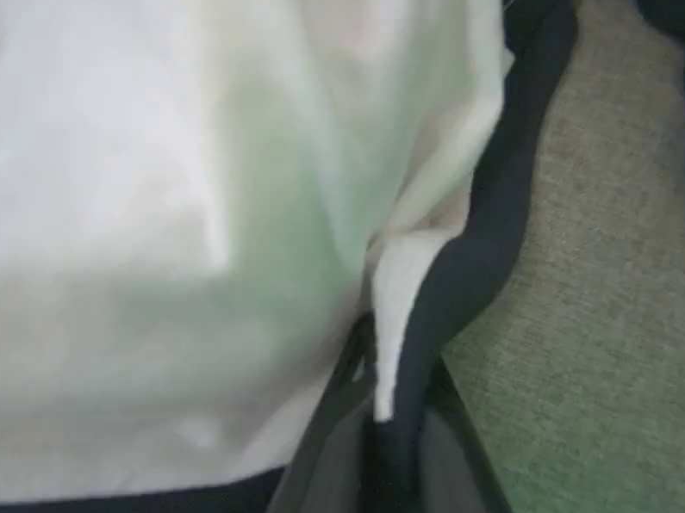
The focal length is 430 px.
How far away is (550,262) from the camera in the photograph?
94 millimetres

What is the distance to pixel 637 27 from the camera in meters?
0.105

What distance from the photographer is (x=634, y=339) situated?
0.089 metres

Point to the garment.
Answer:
(102, 223)

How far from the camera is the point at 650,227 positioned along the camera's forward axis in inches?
3.64

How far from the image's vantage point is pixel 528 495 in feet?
0.282

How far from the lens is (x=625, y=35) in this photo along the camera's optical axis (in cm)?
10.4

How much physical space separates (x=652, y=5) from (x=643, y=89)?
23 mm

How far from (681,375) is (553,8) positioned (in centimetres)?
9.3

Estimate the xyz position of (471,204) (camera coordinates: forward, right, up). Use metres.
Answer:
(0.093, 0.029, 0.012)

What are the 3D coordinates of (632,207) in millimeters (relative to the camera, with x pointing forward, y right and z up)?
(94, 69, 12)

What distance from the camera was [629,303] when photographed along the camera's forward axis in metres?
0.090

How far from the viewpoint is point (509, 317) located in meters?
0.093
